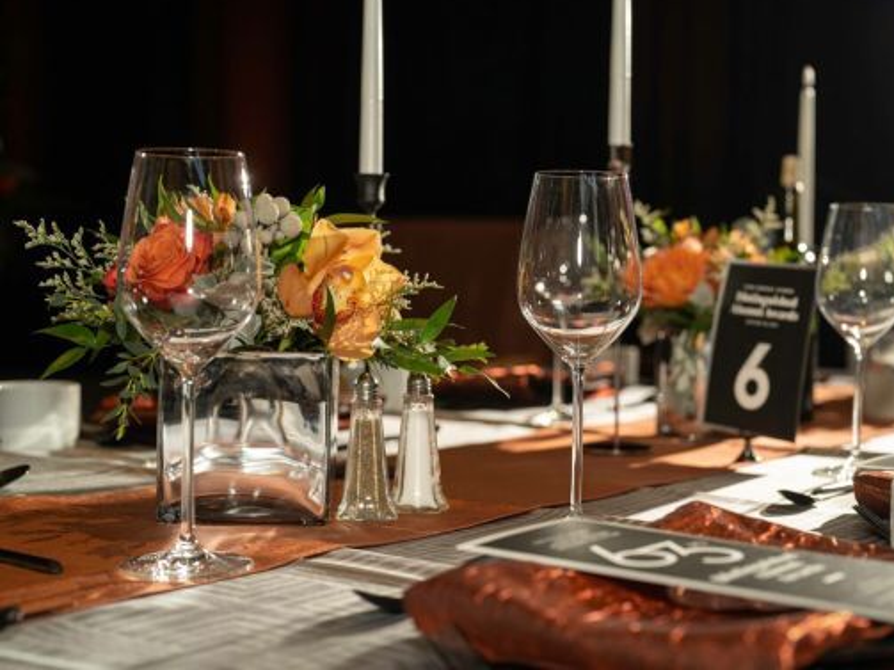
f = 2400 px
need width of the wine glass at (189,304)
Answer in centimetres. That'd be about 7.5 cm.
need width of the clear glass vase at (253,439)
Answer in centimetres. That'd be about 11.7 cm.
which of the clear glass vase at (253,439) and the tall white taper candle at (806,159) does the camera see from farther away It would be the tall white taper candle.
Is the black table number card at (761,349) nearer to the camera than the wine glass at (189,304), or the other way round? The nearer one is the wine glass.
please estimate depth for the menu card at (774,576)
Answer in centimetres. 113.0 cm from the camera.
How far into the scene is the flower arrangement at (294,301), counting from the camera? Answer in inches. Somewhere near 58.1 in.
